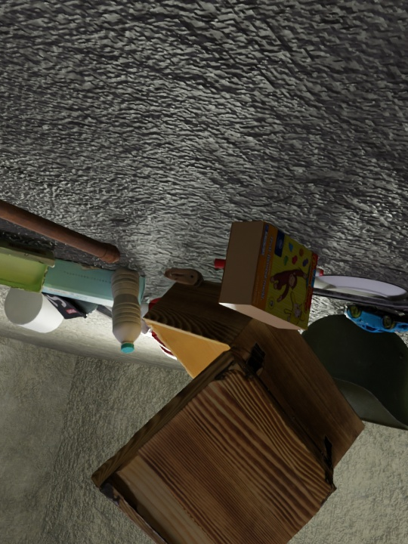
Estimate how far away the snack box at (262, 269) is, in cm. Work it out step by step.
Edge pixels: (274, 225), (259, 321)
True size across the line of sight ~ 10.5 cm
Apparent size = sqrt((274 - 259)**2 + (321 - 225)**2) = 97 px
Focal length ~ 690 px
Depth = focal length * true size / apparent size = 690 * 10.5 / 97 = 74.7 cm
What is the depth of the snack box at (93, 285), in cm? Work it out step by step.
Edge pixels: (45, 274), (142, 294)
True size across the line of sight ~ 16.3 cm
Apparent size = sqrt((142 - 45)**2 + (294 - 274)**2) = 99 px
Depth = focal length * true size / apparent size = 690 * 16.3 / 99 = 113.6 cm
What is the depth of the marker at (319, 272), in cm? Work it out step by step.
Edge pixels: (212, 264), (324, 270)
True size across the line of sight ~ 14.2 cm
Apparent size = sqrt((324 - 212)**2 + (270 - 264)**2) = 112 px
Depth = focal length * true size / apparent size = 690 * 14.2 / 112 = 87.5 cm
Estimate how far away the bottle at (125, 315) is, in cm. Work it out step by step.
Edge pixels: (122, 267), (128, 353)
True size across the line of sight ~ 13.0 cm
Apparent size = sqrt((128 - 122)**2 + (353 - 267)**2) = 86 px
Depth = focal length * true size / apparent size = 690 * 13.0 / 86 = 104.3 cm
